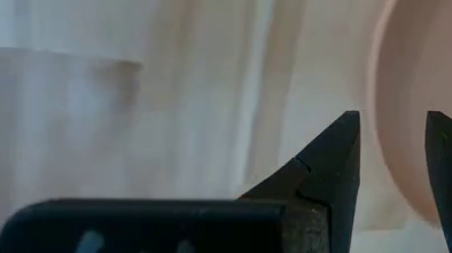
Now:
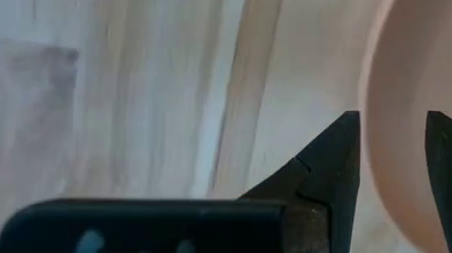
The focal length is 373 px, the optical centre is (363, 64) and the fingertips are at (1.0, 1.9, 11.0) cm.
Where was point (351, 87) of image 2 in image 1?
[360, 84]
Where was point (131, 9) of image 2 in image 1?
[181, 27]
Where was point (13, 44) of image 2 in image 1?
[91, 59]
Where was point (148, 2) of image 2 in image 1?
[195, 21]
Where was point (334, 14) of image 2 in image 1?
[343, 24]
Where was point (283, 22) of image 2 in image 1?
[303, 32]
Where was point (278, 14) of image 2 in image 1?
[299, 27]
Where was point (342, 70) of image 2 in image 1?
[352, 69]
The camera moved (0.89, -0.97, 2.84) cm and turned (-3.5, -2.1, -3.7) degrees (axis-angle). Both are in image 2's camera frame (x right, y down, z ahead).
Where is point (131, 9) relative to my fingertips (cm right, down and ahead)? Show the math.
Match in image 1: (181, 27)
Lens distortion: small
Without the rotation = (181, 27) rotated by (3.5, 2.1, 3.7) degrees = (200, -7)
Shift in x = 200 - 131 = 69 px
Pixels from centre = 200 - 363 = -163 px
Depth = (focal length · move right - pixels from centre · move ahead) / shift = (373 · 0.89 - (-163) · 2.84) / 69 = (331.97 - (-462.92)) / 69 = 794.89 / 69 = 11.5 cm
Right of the camera = (x - centre x) · depth / focal length = (131 - 363) · 11.5 / 373 = -7.2 cm
Down from the camera = (y - centre y) · depth / focal length = (9 - 64) · 11.5 / 373 = -1.7 cm
From the fingertips = (right, down, depth) - fingertips = (-7.2, -1.7, 11.5) - (1.0, 1.9, 11.0) = (-8.2, -3.6, 0.5) cm
Between the fingers? no
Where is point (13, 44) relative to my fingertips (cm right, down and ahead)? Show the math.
Match in image 1: (91, 59)
Lens distortion: small
Without the rotation = (91, 59) rotated by (3.5, 2.1, 3.7) degrees = (112, 20)
Shift in x = 112 - 13 = 99 px
Pixels from centre = 112 - 363 = -251 px
Depth = (focal length · move right - pixels from centre · move ahead) / shift = (373 · 0.89 - (-251) · 2.84) / 99 = (331.97 - (-712.84)) / 99 = 1044.81 / 99 = 10.6 cm
Right of the camera ≈ -10.1 cm
Down from the camera ≈ -0.6 cm
From the fingertips = (right, down, depth) - fingertips = (-10.1, -0.6, 10.6) - (1.0, 1.9, 11.0) = (-11.1, -2.5, -0.4) cm
Between the fingers? no
